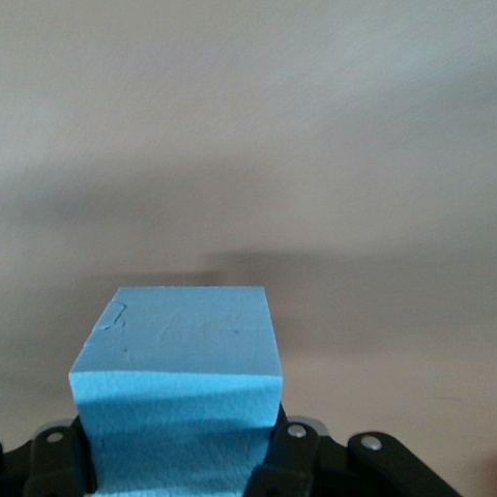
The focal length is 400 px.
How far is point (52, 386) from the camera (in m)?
0.248
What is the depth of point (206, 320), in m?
0.137
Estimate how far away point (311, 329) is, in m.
0.226
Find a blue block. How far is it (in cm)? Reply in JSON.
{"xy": [175, 377], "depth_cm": 11.2}
